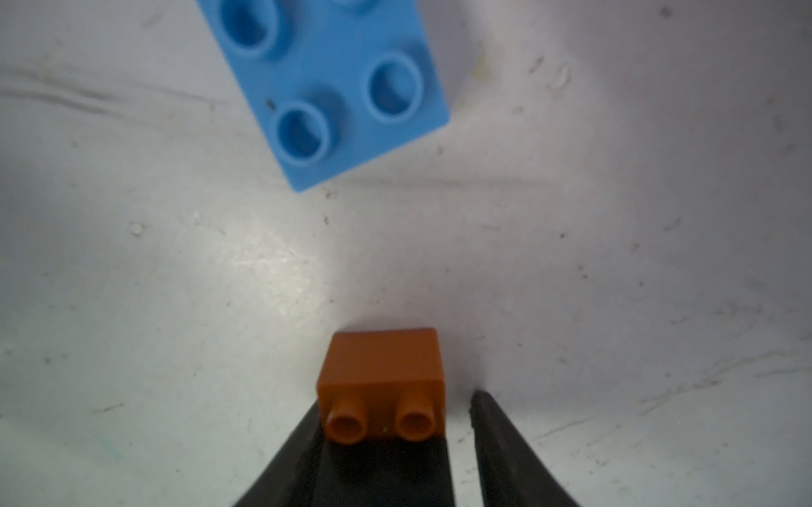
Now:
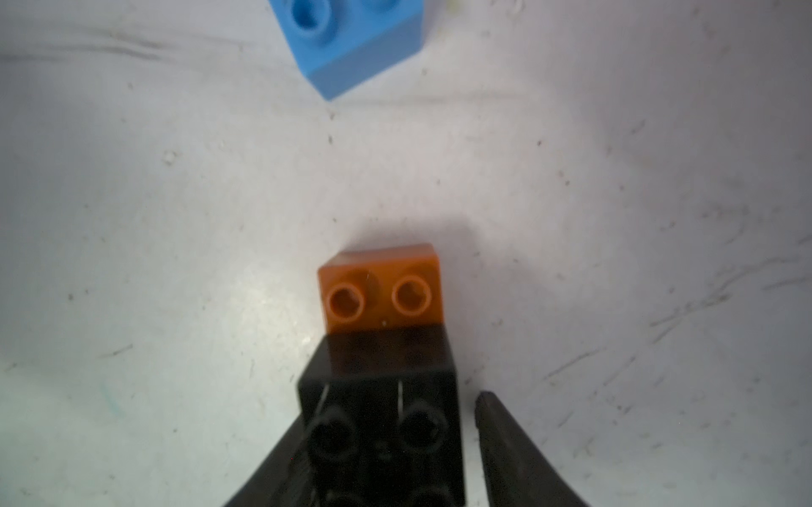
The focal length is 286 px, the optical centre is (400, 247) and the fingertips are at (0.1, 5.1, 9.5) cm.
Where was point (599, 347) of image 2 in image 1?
[588, 418]
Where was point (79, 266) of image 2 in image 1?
[50, 333]
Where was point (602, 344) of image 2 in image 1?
[592, 415]
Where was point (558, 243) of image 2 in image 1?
[566, 331]
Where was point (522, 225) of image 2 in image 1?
[531, 314]
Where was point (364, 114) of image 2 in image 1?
[366, 194]
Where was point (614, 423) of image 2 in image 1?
[590, 473]
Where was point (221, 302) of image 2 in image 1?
[213, 370]
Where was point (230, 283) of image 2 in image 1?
[220, 354]
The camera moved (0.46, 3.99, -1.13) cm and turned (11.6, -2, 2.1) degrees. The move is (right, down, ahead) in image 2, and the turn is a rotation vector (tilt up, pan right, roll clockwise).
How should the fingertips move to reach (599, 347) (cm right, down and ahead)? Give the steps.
Match in image 1: (588, 418)
Lens distortion: small
With the camera's turn undone = (588, 418) rotated by (-11.6, 2, -2.1) degrees = (644, 506)
Shift in y = 506 - 347 = 159 px
Pixels from centre = 506 - 247 = 259 px
Depth = (focal length × move down - pixels from centre × move ahead) / shift = (286 × 3.99 - 259 × (-1.13)) / 159 = (1141.14 - (-292.67)) / 159 = 1433.81 / 159 = 9.0 cm
Right of the camera ≈ 6.3 cm
Down from the camera ≈ 3.0 cm
From the fingertips = (right, down, depth) - fingertips = (6.3, 3.0, 9.0) - (0.1, 5.1, 9.5) = (6.2, -2.1, -0.5) cm
Would closing now pinch that exact spot? no
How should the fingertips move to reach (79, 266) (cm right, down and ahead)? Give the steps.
Match in image 1: (50, 333)
Lens distortion: small
With the camera's turn undone = (50, 333) rotated by (-11.6, 2, -2.1) degrees = (49, 410)
Shift in y = 410 - 266 = 144 px
Pixels from centre = 410 - 247 = 163 px
Depth = (focal length × move down - pixels from centre × move ahead) / shift = (286 × 3.99 - 163 × (-1.13)) / 144 = (1141.14 - (-184.19)) / 144 = 1325.33 / 144 = 9.2 cm
Right of the camera = (x - centre x) × depth / focal length = (79 - 400) × 9.2 / 286 = -10.3 cm
Down from the camera = (y - centre y) × depth / focal length = (266 - 247) × 9.2 / 286 = 0.6 cm
From the fingertips = (right, down, depth) - fingertips = (-10.3, 0.6, 9.2) - (0.1, 5.1, 9.5) = (-10.4, -4.5, -0.3) cm
Would closing now pinch that exact spot? no
